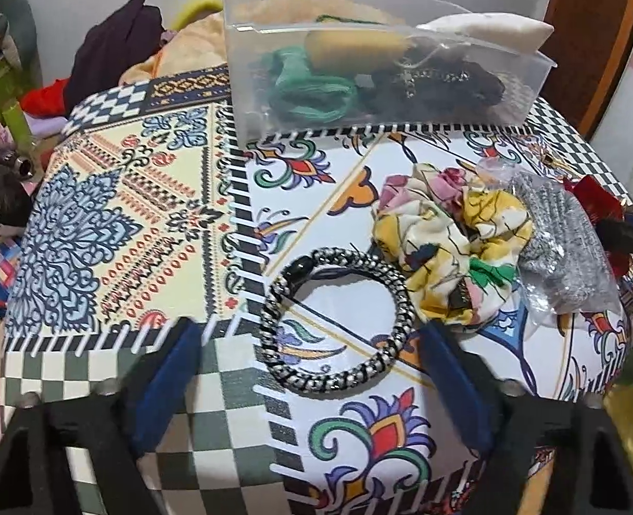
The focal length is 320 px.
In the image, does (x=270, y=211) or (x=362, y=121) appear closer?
(x=270, y=211)

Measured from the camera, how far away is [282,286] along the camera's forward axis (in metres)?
0.124

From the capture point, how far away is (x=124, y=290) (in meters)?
0.127

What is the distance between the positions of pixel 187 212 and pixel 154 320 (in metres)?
0.060

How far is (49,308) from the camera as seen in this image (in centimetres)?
11.6

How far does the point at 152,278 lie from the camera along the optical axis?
5.20 inches

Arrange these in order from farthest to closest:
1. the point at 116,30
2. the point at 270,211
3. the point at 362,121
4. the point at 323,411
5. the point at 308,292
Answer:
the point at 116,30 → the point at 362,121 → the point at 270,211 → the point at 308,292 → the point at 323,411

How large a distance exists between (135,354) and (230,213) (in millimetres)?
82

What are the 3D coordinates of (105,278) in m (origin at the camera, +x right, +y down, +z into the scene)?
(-0.101, 0.012, 0.129)

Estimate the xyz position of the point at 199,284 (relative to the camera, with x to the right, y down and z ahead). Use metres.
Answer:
(-0.051, 0.012, 0.133)

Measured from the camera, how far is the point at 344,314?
129 millimetres

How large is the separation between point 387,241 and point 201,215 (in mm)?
91

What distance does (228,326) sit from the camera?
0.123m

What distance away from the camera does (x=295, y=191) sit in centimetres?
16.6

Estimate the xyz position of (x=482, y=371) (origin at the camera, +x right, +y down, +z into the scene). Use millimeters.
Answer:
(48, 34, 80)

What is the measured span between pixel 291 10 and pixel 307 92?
5.97 inches

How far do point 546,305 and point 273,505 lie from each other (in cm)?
14.8

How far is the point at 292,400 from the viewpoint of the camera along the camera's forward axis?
10.8cm

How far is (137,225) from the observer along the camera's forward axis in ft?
0.484

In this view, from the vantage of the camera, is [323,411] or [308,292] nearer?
[323,411]

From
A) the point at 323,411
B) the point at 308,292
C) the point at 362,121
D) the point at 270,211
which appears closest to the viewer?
the point at 323,411

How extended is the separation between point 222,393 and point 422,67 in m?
0.204

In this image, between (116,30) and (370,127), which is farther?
(116,30)
